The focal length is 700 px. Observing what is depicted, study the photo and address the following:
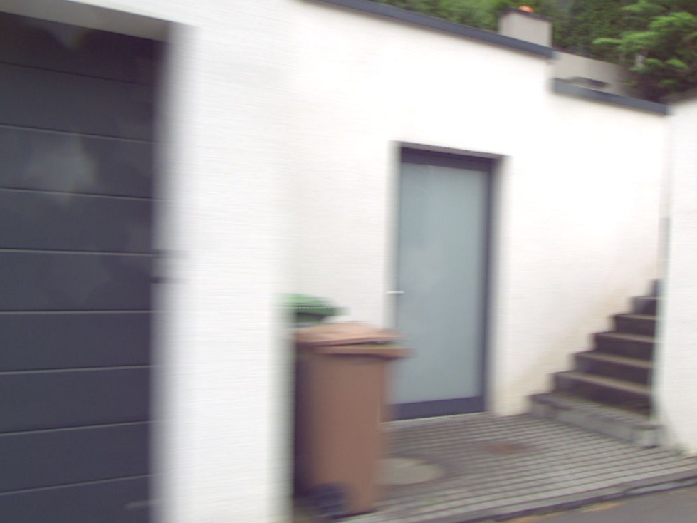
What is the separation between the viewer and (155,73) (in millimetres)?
3261

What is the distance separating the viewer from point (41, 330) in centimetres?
318

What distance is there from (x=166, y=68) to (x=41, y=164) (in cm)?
67

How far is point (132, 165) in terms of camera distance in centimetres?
332

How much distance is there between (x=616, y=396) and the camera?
5.51 meters

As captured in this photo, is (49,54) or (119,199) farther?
(119,199)

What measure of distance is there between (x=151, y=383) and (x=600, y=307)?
15.6 ft

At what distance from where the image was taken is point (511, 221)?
615cm

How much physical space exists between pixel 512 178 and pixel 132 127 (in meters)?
3.72

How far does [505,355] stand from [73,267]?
158 inches

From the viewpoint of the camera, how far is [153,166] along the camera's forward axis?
3287mm

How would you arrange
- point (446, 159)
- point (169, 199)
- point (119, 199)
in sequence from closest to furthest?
point (169, 199), point (119, 199), point (446, 159)

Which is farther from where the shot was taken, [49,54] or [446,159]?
[446,159]

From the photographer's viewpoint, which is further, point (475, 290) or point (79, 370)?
point (475, 290)

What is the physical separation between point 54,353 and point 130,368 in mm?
321

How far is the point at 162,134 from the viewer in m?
3.18

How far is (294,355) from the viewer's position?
12.2ft

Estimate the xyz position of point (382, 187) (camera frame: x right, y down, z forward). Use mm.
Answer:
(283, -561, 5563)

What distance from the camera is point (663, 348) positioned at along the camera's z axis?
498 centimetres

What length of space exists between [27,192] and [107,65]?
2.17 feet

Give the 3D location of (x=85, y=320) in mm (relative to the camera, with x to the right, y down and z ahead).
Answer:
(-1162, 261, 3264)

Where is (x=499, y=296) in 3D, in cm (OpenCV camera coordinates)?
(135, 30, 614)

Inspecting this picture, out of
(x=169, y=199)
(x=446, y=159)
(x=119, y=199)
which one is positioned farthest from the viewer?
(x=446, y=159)
